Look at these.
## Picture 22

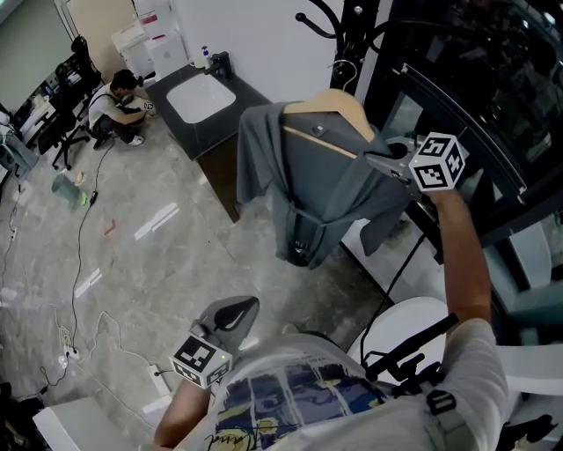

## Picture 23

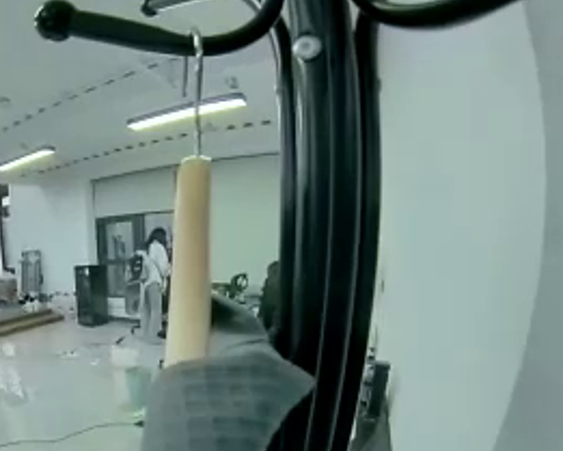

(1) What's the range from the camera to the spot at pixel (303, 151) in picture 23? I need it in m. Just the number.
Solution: 0.17
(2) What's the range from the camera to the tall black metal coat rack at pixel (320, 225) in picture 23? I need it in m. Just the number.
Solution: 0.16
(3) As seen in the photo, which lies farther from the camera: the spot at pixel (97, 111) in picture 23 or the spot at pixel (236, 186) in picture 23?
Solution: spot at pixel (236, 186) in picture 23
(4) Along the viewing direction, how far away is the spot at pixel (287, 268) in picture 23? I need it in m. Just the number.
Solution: 0.17
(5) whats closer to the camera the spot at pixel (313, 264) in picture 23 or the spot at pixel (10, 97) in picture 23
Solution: spot at pixel (313, 264) in picture 23
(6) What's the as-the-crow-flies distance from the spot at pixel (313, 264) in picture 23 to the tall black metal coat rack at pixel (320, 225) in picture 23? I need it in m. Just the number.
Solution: 0.02
